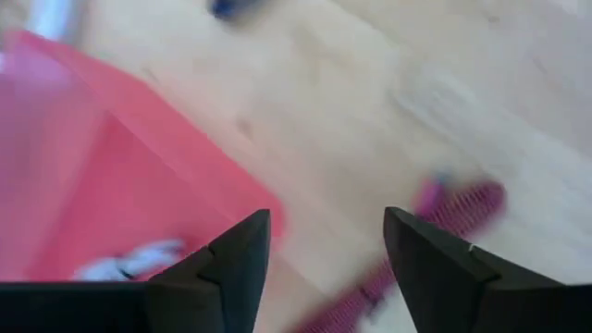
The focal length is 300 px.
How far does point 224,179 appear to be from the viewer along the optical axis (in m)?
0.197

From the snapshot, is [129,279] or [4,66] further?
[4,66]

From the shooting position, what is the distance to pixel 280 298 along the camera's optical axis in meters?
0.192

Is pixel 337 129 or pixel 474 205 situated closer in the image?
pixel 474 205

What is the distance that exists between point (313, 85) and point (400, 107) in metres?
0.051

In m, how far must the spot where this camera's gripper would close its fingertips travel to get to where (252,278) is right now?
0.039

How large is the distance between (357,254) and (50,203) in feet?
0.839

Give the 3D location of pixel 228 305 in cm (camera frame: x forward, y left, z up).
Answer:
(6.2, 1.4, -2.9)

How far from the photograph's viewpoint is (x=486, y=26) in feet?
0.460

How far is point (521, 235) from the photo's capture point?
0.142m

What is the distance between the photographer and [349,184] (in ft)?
0.560

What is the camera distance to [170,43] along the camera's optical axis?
0.208m

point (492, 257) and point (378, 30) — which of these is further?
point (378, 30)

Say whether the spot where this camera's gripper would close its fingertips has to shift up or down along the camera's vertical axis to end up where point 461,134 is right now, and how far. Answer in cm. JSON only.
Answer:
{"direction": "up", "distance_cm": 3.5}

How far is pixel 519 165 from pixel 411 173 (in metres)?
0.049

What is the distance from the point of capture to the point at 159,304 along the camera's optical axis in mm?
36

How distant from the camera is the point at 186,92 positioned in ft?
0.678

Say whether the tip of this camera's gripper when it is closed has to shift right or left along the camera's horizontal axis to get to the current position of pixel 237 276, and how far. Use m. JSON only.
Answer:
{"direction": "left", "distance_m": 0.024}

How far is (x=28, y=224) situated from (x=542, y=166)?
358mm

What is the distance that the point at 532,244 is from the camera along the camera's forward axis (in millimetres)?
141

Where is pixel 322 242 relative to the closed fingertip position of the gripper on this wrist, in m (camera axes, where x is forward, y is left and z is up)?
(0.070, -0.005, -0.027)

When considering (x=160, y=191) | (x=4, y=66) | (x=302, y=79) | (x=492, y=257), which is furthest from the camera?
(x=4, y=66)

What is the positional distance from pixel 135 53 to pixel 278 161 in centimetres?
14.1

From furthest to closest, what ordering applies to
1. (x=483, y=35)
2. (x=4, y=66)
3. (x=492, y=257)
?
(x=4, y=66) > (x=483, y=35) > (x=492, y=257)

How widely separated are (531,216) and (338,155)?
3.87 inches

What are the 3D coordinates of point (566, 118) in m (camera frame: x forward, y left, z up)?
(0.132, -0.121, 0.022)

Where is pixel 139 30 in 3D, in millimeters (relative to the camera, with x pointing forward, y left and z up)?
(218, 117, 102)
